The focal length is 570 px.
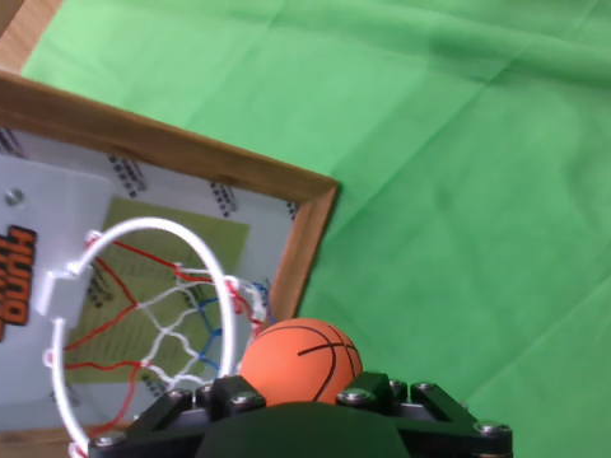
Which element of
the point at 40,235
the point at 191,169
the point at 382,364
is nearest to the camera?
the point at 40,235

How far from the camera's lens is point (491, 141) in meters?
0.482

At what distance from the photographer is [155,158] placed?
1.316ft

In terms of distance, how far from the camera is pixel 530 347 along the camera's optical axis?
47.6cm

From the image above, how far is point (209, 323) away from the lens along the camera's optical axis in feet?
1.548

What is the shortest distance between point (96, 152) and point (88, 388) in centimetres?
17.2

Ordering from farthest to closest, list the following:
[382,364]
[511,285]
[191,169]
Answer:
1. [382,364]
2. [511,285]
3. [191,169]

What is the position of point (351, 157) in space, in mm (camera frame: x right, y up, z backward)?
(42, 65, -518)

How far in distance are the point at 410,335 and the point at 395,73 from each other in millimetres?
231

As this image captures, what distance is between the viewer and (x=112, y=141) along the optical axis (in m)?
0.376

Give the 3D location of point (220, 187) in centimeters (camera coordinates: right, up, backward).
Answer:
(-6.6, 3.2, -44.7)

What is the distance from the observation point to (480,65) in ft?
1.586

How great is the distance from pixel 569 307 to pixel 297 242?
0.761ft

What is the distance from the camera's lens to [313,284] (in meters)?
0.531

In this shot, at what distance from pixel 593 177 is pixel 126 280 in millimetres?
369

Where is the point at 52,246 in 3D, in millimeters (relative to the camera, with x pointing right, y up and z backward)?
(-161, -11, -369)

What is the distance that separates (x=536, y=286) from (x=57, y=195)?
1.211ft

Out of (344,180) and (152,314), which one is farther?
(344,180)

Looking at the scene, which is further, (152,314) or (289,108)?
(289,108)

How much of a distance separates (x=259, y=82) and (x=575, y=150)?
28.5 centimetres

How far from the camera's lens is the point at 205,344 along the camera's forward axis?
1.562 ft

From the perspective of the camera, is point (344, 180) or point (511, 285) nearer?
point (511, 285)

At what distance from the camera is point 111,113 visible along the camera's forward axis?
365 millimetres
